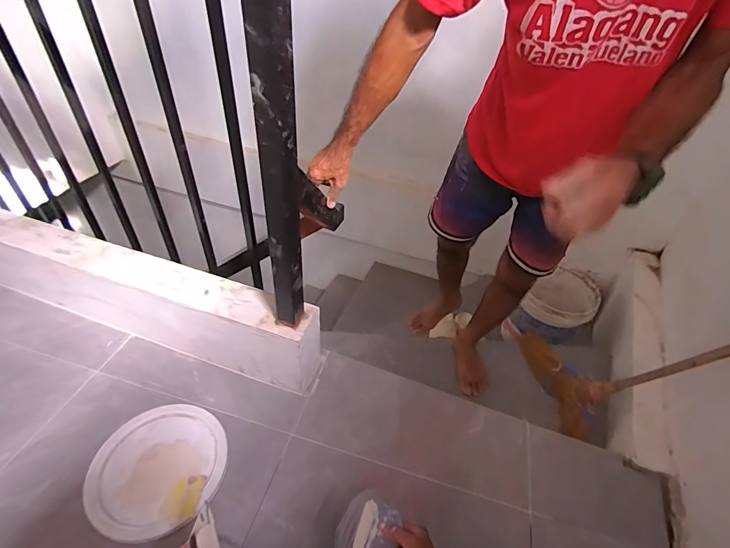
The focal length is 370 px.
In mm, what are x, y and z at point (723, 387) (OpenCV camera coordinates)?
(865, 275, 900)

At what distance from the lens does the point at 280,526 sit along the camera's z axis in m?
0.795

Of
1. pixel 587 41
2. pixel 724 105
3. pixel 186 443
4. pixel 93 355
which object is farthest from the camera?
pixel 724 105

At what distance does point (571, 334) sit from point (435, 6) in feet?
4.331

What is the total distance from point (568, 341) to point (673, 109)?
1110 millimetres

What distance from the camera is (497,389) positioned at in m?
1.433

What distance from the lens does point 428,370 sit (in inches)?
50.22

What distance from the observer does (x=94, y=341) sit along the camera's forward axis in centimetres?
116.2

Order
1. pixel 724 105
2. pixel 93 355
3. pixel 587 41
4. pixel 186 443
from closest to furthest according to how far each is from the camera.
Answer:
pixel 587 41, pixel 186 443, pixel 93 355, pixel 724 105

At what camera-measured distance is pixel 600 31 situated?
1.801 feet

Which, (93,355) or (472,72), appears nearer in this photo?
(93,355)

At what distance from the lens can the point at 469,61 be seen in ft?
5.074

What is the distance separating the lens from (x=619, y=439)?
1.027 m

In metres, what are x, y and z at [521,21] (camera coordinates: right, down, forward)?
(0.237, -0.383, 0.585)

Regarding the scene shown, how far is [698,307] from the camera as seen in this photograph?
3.833ft

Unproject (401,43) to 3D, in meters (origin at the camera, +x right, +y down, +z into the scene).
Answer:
(0.062, -0.391, 0.652)

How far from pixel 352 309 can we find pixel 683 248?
4.813 feet

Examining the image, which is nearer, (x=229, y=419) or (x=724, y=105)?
(x=229, y=419)

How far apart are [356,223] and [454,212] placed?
1.230 metres

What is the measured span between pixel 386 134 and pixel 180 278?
1.238 meters

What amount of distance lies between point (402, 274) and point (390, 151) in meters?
0.660

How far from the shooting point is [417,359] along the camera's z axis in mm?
1313
